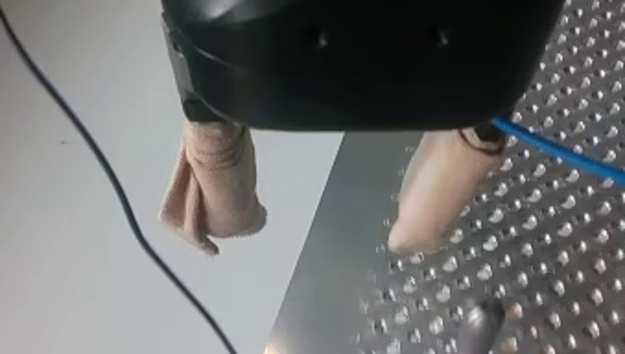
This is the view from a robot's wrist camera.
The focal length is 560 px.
The spot at pixel (x=330, y=212) and the spot at pixel (x=618, y=312) differ in depth, and the closer of them is the spot at pixel (x=618, y=312).
Between the spot at pixel (x=559, y=93) and the spot at pixel (x=592, y=198), the distance is 3.4 in.
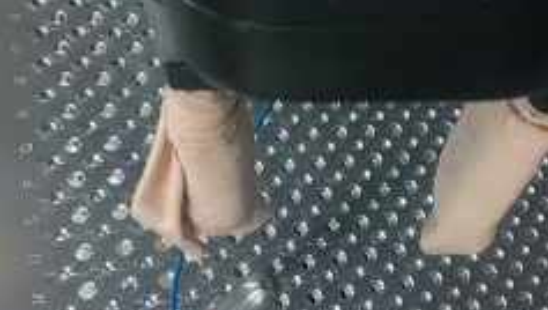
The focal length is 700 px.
Between the spot at pixel (x=61, y=255) and the spot at pixel (x=61, y=174), the distance is 1.7 in.
